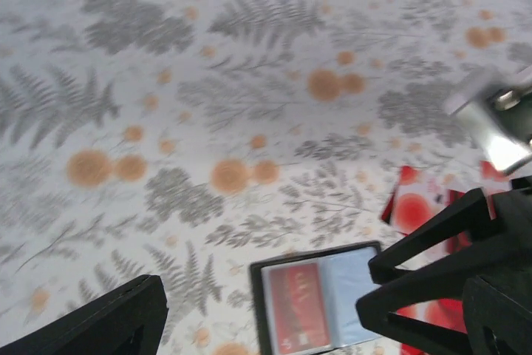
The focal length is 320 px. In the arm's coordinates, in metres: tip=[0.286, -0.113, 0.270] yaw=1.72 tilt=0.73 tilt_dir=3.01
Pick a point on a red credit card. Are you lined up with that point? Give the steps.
Red credit card: at (302, 334)
Spot straight below the gripper: (259, 269)
Gap right in the picture ≈ 0.047 m
Gap up in the picture ≈ -0.067 m
Picture right, in the arm's axes = (cos(yaw), sin(yaw)) = (cos(1.72), sin(1.72)) = (-0.149, 0.989)
Picture up, in the arm's axes = (-sin(yaw), cos(yaw)) = (-0.989, -0.149)
Move = gap right · picture right + gap up · picture up = 0.047 · (-0.149, 0.989) + (-0.067) · (-0.989, -0.149) = (0.059, 0.056) m
New position = tip + move = (0.286, -0.113) + (0.059, 0.056) = (0.345, -0.057) m
Distance to move = √(0.059² + 0.056²) = 0.081 m
Lined up (within 0.02 m)? 0.081 ≥ 0.02, so no
